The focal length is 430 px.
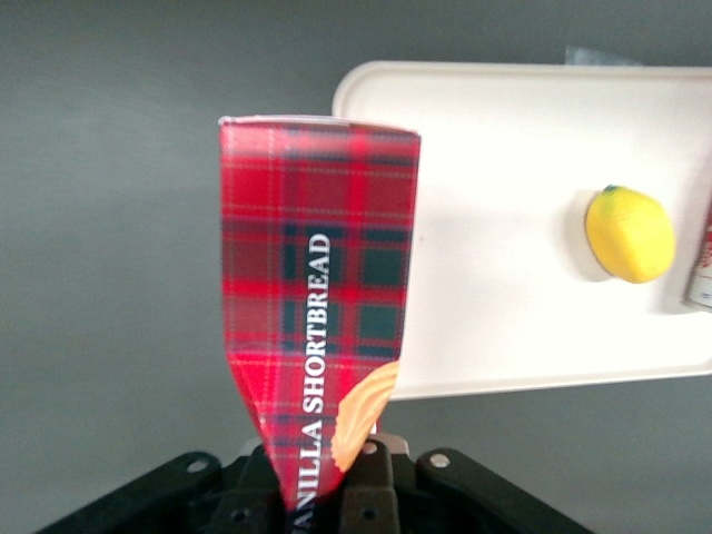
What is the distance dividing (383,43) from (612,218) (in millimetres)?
212

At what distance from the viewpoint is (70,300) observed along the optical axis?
0.324 metres

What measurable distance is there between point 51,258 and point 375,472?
31.7 cm

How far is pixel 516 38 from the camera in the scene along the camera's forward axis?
1.041ft

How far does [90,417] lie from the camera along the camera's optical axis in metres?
0.350

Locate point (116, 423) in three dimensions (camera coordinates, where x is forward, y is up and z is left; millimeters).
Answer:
(354, -124, 201)

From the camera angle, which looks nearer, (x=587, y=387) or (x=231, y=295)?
(x=231, y=295)

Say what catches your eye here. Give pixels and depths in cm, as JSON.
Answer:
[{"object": "slim red tartan cookie box", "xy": [319, 302], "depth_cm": 9.0}]

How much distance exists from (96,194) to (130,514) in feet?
0.918

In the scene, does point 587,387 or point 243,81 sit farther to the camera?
point 587,387

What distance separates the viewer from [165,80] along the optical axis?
0.295m

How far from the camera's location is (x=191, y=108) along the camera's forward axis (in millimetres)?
302

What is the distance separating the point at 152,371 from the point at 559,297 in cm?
34.7

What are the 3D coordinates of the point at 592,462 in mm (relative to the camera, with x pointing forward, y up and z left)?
(429, -190, -233)

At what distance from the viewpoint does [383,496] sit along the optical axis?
8.9 centimetres

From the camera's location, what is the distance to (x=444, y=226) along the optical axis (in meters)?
0.347

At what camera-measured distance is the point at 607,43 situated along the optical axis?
32.7 centimetres

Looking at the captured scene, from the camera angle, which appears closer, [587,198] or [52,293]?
[52,293]
